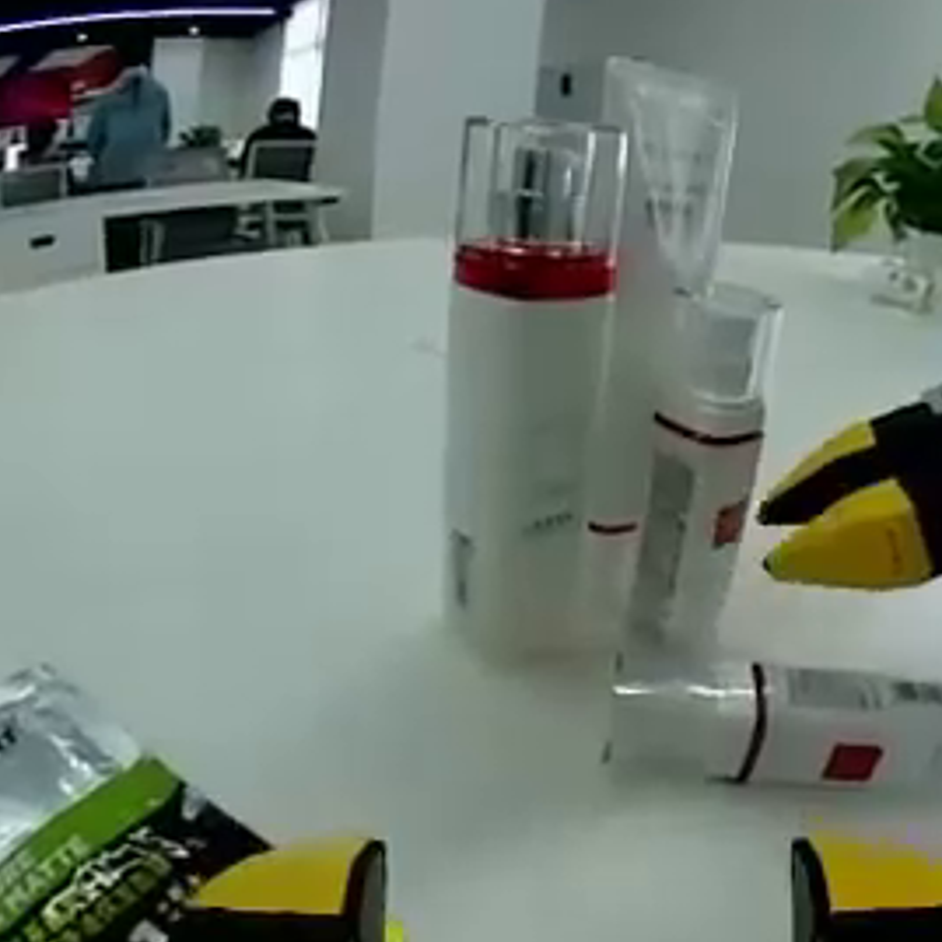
Operator: If someone who confuses left with right were asked to point at the object on the left here, which would they point at, the sachet at (1, 863) or the tube at (656, 285)?
Robot: the tube
Operator: Which piece, left or right, would the tube at (656, 285) land in if the picture were sliced top to bottom at a point between the white worktop at (124, 495) and the tube at (656, 285)?
Robot: right
Operator: To get the white worktop at (124, 495) sharp after focusing on the sachet at (1, 863), would the focus have to move farther out?
Robot: yes
Operator: Which side should I shove the white worktop at (124, 495) from, left or right, so it slides out of the frame across the more distant side edge?
Robot: left
Operator: With only the camera's flash as light, would the white worktop at (124, 495) receive more flash light than the sachet at (1, 863)?
Robot: no
Operator: Sliding a ruler held flat across the picture from its top edge downward, which of the white worktop at (124, 495) or the tube at (656, 285) does the ruler reach first?
Robot: the tube
